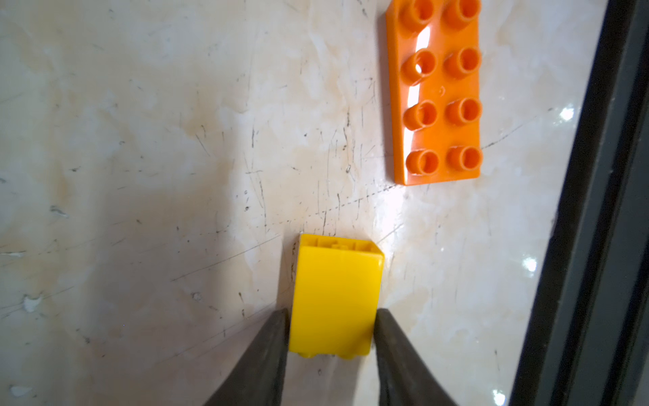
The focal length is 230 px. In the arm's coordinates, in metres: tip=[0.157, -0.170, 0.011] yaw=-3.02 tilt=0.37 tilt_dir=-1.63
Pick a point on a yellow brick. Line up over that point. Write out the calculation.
Yellow brick: at (335, 295)
Spot straight below the gripper: (326, 322)
Gap right in the image ≈ 0.002 m
Gap up in the image ≈ 0.018 m
Image right, in the arm's axes = (cos(yaw), sin(yaw)) = (cos(-3.02), sin(-3.02)) = (-0.993, -0.121)
Image up, in the arm's axes = (-sin(yaw), cos(yaw)) = (0.121, -0.993)
Move = gap right × image right + gap up × image up = 0.002 × (-0.993, -0.121) + 0.018 × (0.121, -0.993) = (0.000, -0.018) m
Target = tip + move = (0.157, -0.170) + (0.000, -0.018) = (0.157, -0.188) m
Length of the move = √(0.000² + (-0.018)²) = 0.018 m
Lined up before the move (within 0.02 m)? 0.018 < 0.02, so yes
